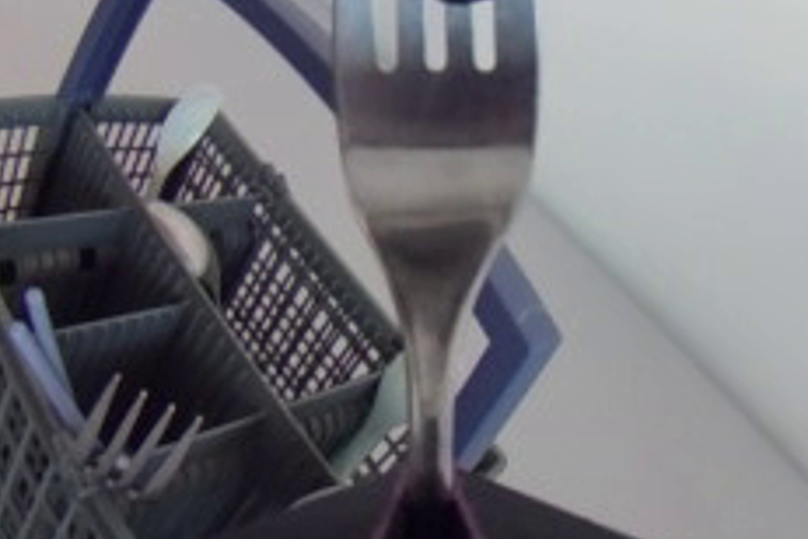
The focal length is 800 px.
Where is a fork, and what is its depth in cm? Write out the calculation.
Pixel: (442, 103)
Endpoints: (351, 192), (522, 192)
Size in the image = 522 - 351 = 171 px
Actual size: about 2.1 cm
Distance = focal length * actual size / size in the image = 800 * 2.1 / 171 = 9.8 cm
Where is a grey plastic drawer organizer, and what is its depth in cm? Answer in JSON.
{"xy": [295, 320], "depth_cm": 34.6}
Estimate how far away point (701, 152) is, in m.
0.71
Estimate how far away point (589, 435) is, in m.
0.56
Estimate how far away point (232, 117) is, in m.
0.60
